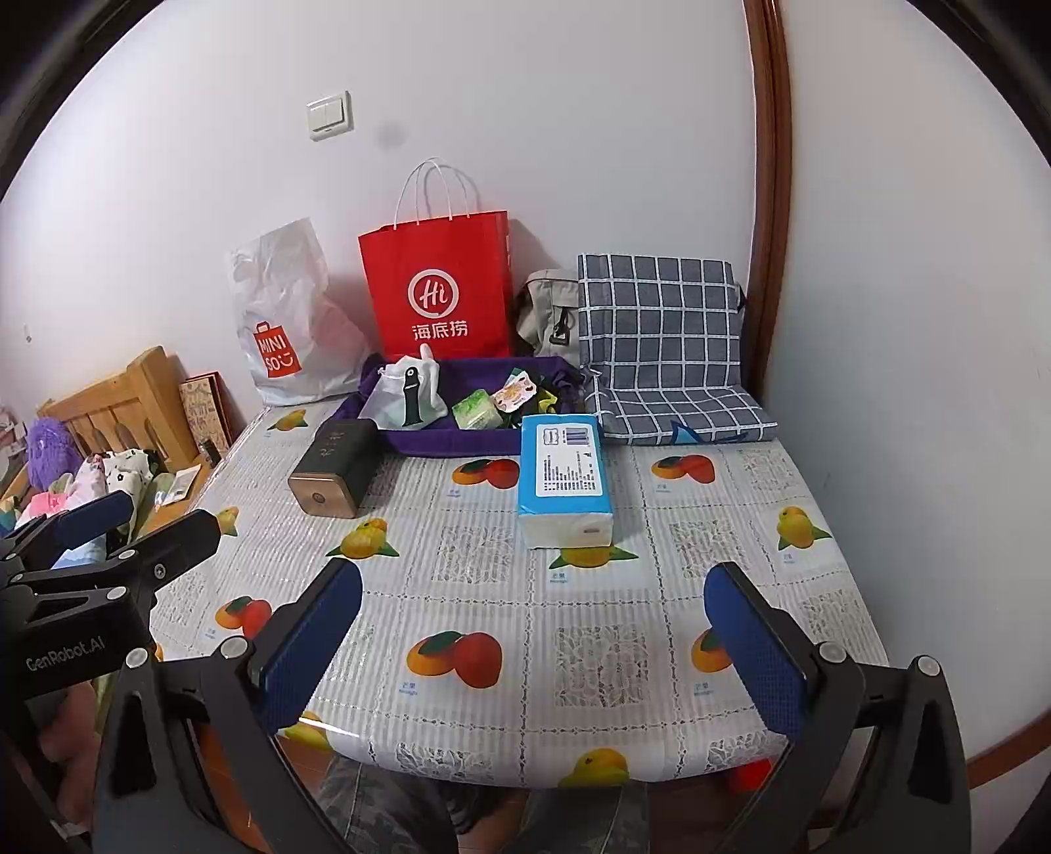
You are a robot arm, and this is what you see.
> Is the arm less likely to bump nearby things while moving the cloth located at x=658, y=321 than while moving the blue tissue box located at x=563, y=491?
No.
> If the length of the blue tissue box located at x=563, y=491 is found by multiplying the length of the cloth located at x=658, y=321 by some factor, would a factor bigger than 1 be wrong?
Yes.
